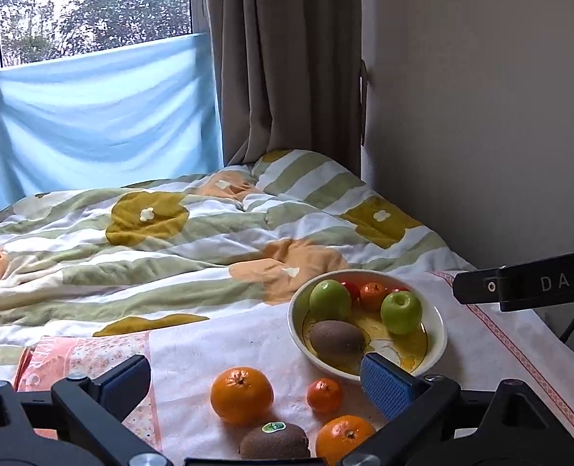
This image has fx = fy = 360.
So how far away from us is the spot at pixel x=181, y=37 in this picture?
About 51.7 inches from the camera.
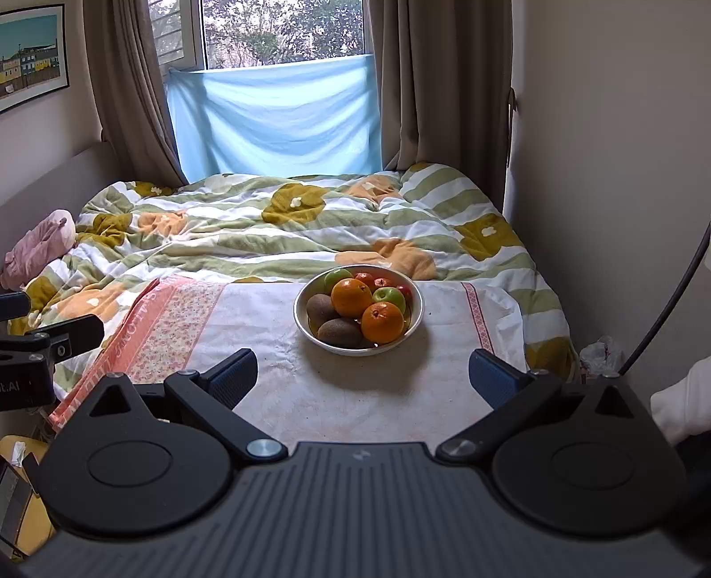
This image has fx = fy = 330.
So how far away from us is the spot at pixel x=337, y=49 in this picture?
About 54.1 inches from the camera.
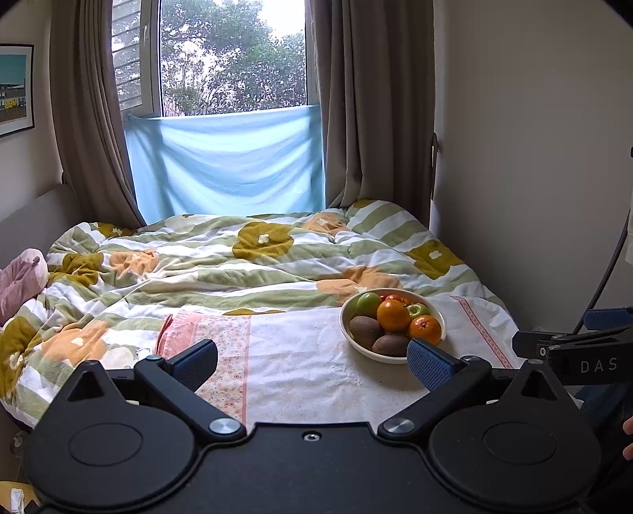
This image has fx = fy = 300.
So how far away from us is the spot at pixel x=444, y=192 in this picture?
About 56.6 inches from the camera.
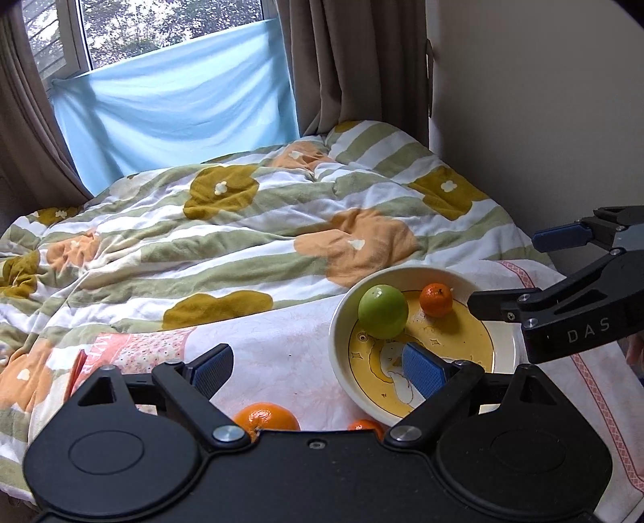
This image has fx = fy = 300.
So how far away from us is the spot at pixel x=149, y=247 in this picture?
About 29.1 inches from the camera.
